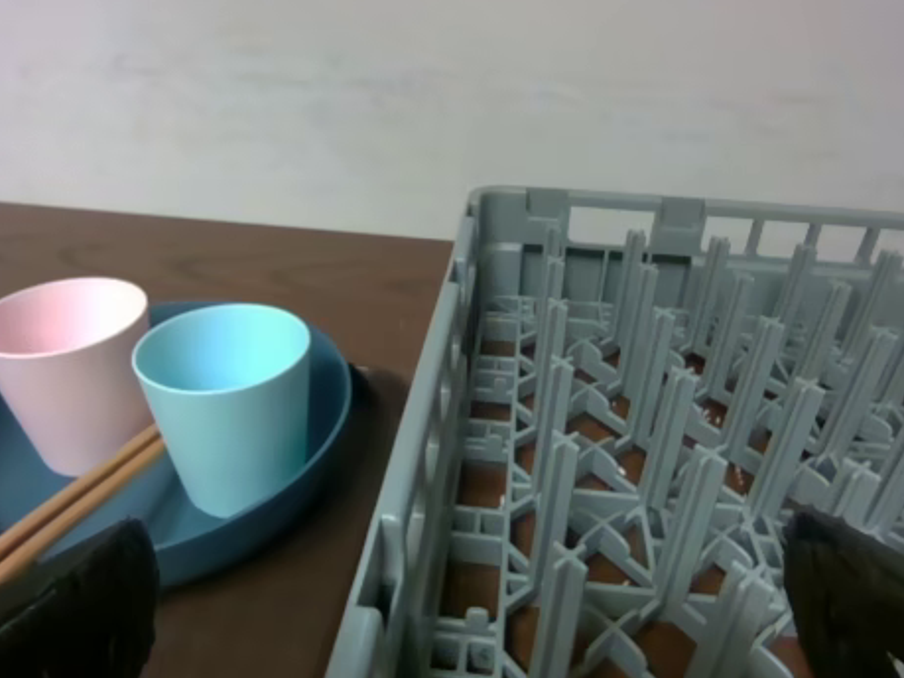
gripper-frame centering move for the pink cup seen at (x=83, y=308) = left 0.195 m, then down 0.051 m
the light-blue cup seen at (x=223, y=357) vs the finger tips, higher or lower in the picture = higher
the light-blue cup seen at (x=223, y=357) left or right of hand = left
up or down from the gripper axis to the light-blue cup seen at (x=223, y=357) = down
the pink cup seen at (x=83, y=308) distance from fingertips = 0.307 m
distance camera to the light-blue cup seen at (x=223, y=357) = 0.314 m
